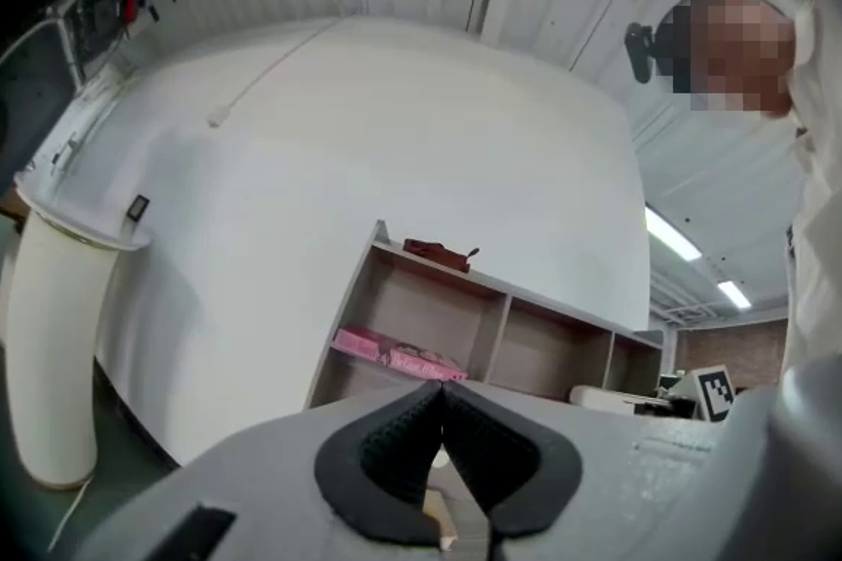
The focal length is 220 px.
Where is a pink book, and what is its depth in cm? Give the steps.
Position in the image: (360, 341)
Opposite edges: (337, 334), (466, 378)
Apparent span = √((466 - 337)² + (378 - 334)²) = 136 px
Real span ≈ 24.1 cm
Depth = focal length × real span / apparent span = 220 × 24.1 / 136 = 39.0 cm
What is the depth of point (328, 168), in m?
0.623
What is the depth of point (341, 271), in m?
0.556
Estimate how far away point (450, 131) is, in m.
0.718
